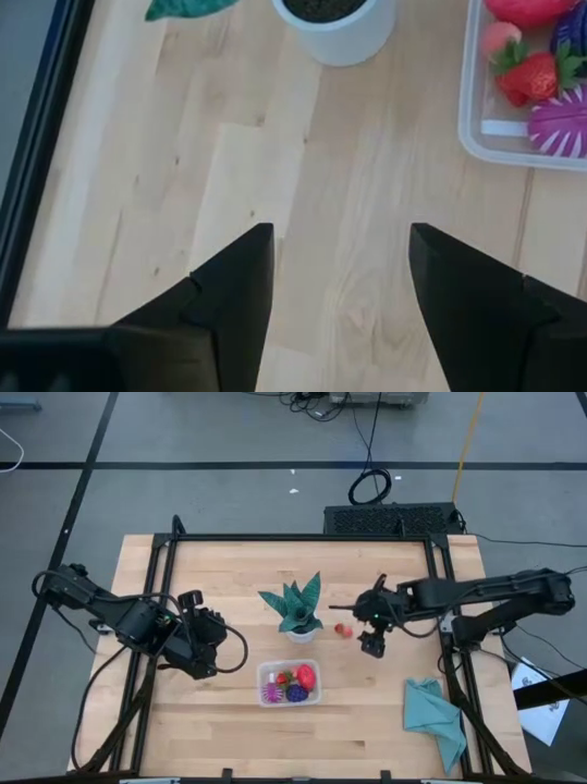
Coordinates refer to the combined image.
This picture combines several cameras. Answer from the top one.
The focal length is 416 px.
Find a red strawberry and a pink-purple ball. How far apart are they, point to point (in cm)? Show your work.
Red strawberry: pixel (531, 74), depth ≈ 29.1 cm
Pink-purple ball: pixel (572, 122), depth ≈ 28.7 cm
Offset across the image ≈ 4.3 cm
Depth offset = 29.1 - 28.7 = 0.4 cm
Straight-line distance = √(offset across the image² + depth offset²) = √(4.3² + 0.4²) = 4.3 cm
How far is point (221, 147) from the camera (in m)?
0.413
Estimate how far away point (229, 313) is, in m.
0.065
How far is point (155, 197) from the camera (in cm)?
42.8
